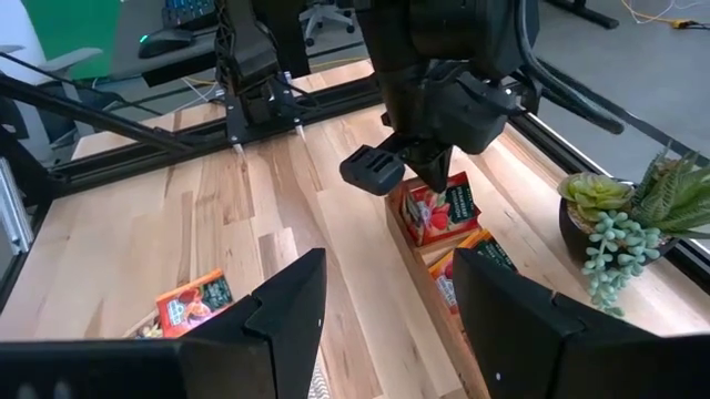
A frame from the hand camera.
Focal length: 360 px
1. Would you need to subtract from the dark pot @ (x=575, y=237)'s x-coordinate to reach the centre's x? Return JSON.
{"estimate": "yes"}
2. I want to add a text label beside the red strawberry sachet @ (x=439, y=215) on its side facing the gripper. Should it go to the right or left of the red strawberry sachet @ (x=439, y=215)? Return JSON.
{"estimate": "left"}
3. If the gripper moved a little to the left in this view, would it get closer to the red strawberry sachet @ (x=439, y=215)? Return JSON.
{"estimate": "no"}
